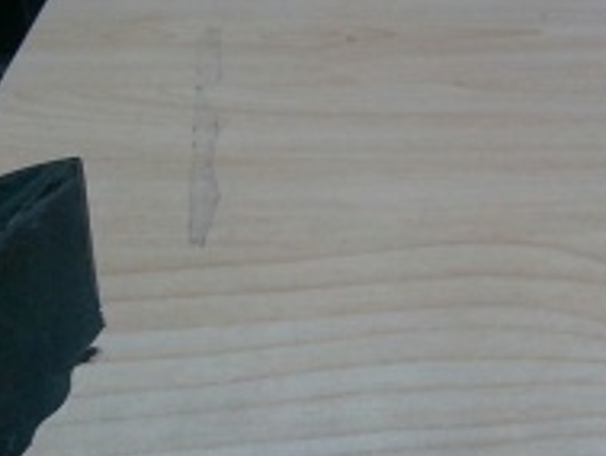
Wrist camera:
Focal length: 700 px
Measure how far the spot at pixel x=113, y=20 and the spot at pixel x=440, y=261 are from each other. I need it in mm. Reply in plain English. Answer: Measured point to point, the spot at pixel x=113, y=20 and the spot at pixel x=440, y=261 are 214 mm apart.
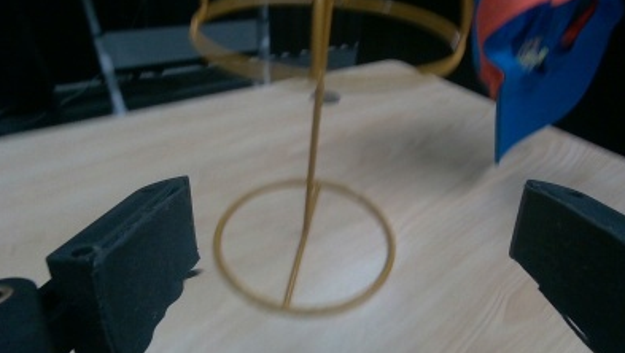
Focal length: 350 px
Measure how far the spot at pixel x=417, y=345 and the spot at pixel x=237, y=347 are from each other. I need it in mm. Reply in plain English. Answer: Measured point to point, the spot at pixel x=417, y=345 and the spot at pixel x=237, y=347 are 124 mm apart.
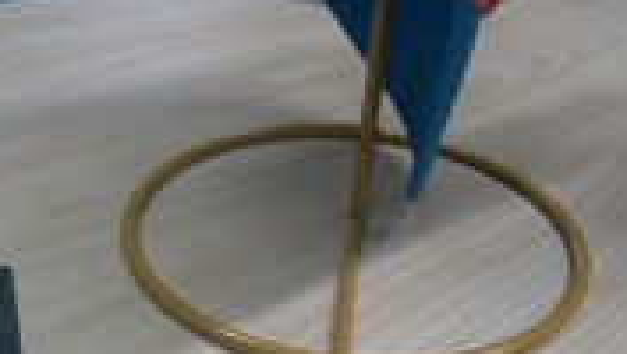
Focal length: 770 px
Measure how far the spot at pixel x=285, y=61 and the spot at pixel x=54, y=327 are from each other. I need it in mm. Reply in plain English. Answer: Measured point to point, the spot at pixel x=285, y=61 and the spot at pixel x=54, y=327 are 240 mm apart.
